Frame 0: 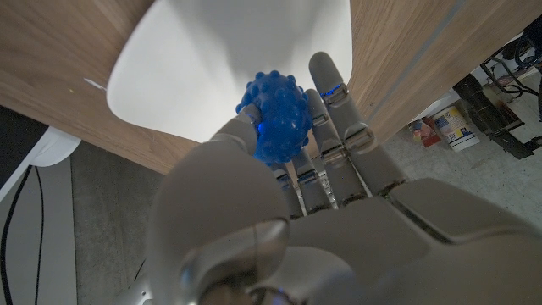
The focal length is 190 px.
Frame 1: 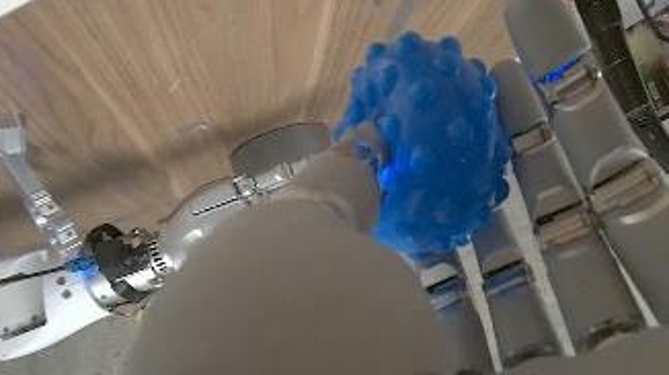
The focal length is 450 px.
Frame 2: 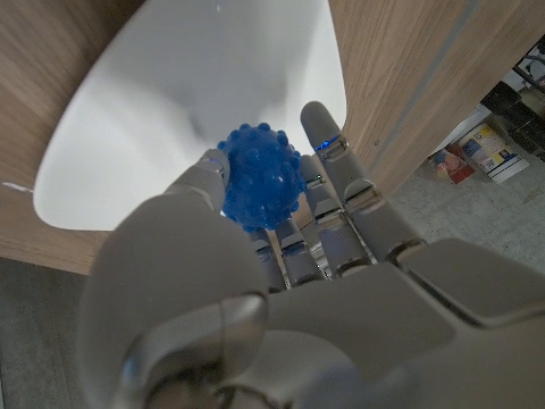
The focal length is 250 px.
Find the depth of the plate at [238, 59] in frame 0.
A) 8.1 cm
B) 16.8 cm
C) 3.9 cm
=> B)
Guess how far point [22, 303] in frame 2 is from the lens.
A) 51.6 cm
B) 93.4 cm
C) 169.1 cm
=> B)
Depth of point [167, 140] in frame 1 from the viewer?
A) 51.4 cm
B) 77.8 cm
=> A)
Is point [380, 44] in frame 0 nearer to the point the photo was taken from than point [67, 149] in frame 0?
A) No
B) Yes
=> B)
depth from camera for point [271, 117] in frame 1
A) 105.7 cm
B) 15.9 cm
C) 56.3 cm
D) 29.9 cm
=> C)
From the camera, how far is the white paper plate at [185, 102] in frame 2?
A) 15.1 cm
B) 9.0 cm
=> A)
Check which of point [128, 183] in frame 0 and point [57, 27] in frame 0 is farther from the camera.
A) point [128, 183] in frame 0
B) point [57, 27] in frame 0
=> A)
